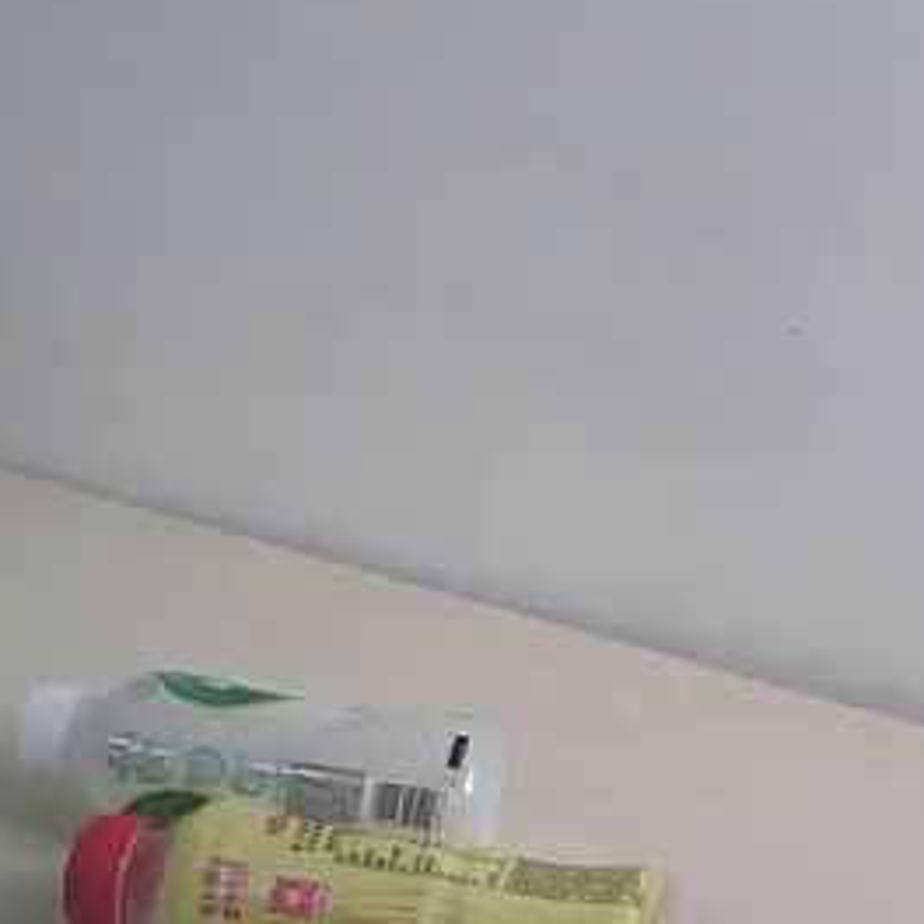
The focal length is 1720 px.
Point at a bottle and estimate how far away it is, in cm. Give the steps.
Pixel: (169, 740)
Endpoints: (22, 734), (501, 770)
Size in the image = sqrt((501 - 22)**2 + (770 - 734)**2) = 480 px
True size ~ 17.7 cm
Depth = focal length * true size / size in the image = 1720 * 17.7 / 480 = 63.4 cm
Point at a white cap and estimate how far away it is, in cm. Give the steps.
Pixel: (54, 705)
Endpoints: (27, 768), (62, 688)
Size in the image = sqrt((62 - 27)**2 + (768 - 688)**2) = 87 px
True size ~ 3.2 cm
Depth = focal length * true size / size in the image = 1720 * 3.2 / 87 = 63.3 cm
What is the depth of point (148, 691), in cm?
63.3
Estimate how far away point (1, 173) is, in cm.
85.9
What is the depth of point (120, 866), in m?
0.560
